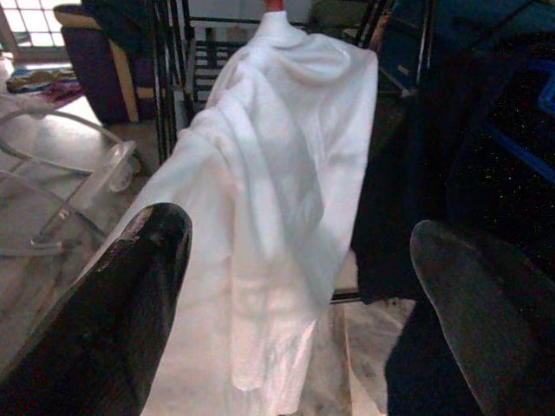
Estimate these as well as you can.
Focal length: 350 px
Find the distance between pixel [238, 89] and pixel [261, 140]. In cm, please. 3.1 cm
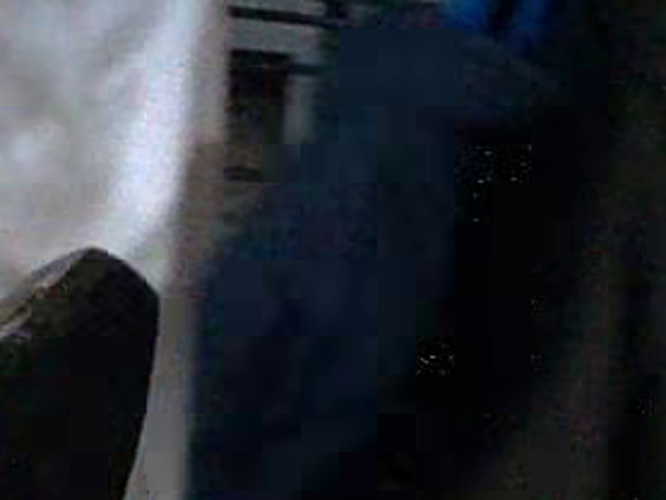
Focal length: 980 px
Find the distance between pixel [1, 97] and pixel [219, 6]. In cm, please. 10.1 cm
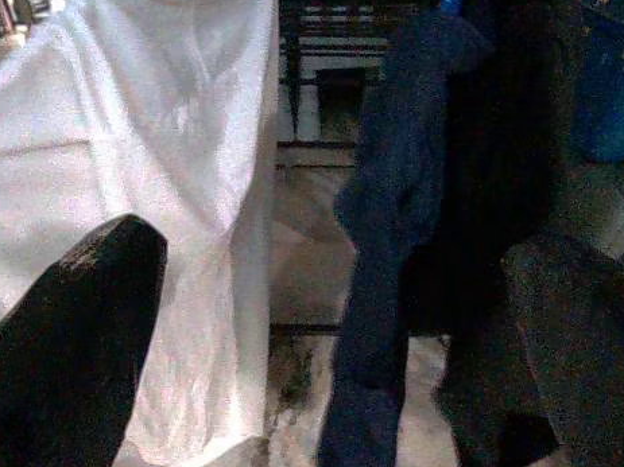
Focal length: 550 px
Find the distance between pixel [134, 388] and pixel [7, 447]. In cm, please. 2.6 cm
